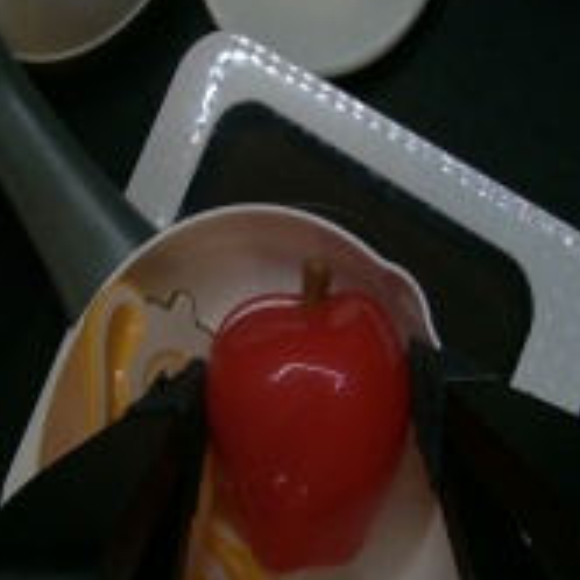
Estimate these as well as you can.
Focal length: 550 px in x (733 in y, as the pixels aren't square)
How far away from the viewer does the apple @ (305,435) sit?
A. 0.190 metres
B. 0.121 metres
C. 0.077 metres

B

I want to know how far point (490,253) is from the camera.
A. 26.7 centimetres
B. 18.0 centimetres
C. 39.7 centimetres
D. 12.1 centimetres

B

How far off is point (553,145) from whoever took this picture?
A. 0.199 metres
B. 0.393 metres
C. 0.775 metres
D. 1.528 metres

A

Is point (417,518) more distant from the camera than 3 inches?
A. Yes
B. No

A

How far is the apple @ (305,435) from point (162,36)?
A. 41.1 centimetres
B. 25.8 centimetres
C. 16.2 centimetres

C

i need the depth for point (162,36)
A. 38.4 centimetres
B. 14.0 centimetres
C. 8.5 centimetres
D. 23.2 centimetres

D

